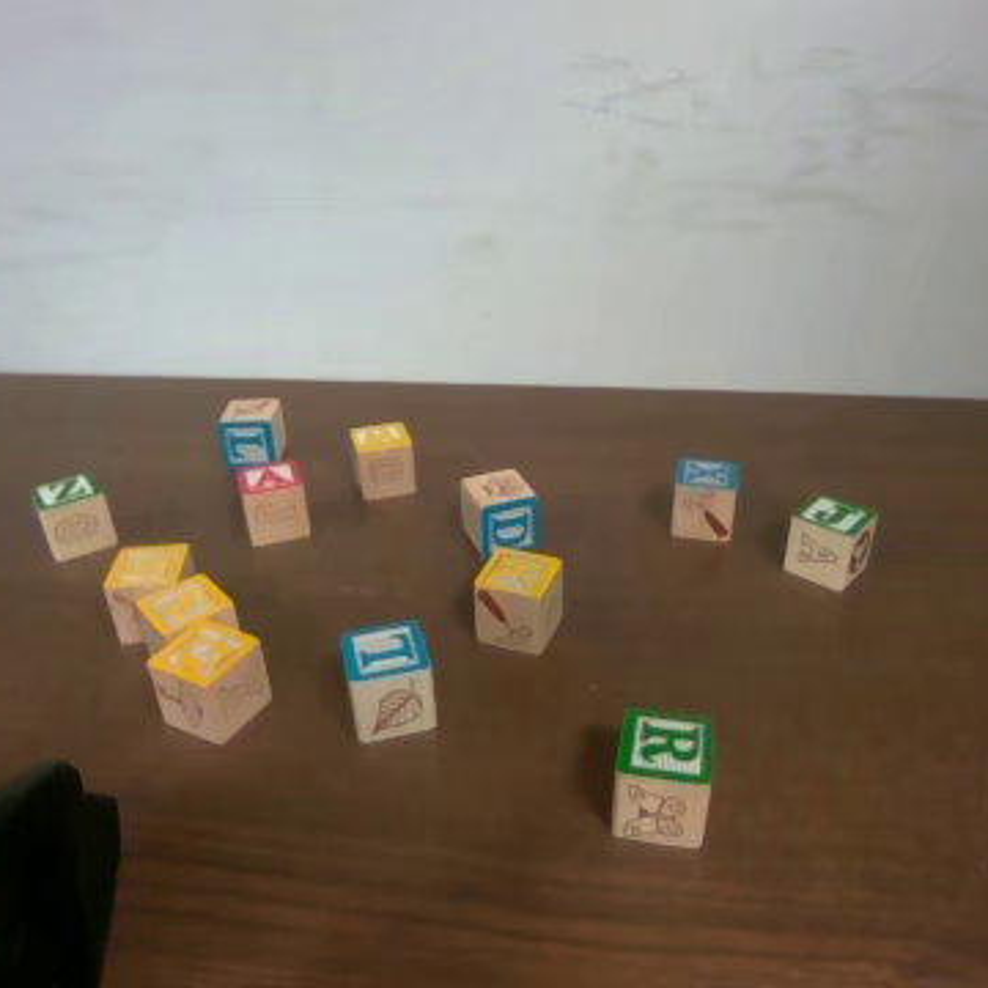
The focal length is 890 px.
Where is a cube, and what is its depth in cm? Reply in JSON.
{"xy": [385, 654], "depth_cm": 33.4}
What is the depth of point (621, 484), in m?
0.518
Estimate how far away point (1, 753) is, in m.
0.334
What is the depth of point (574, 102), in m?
0.551
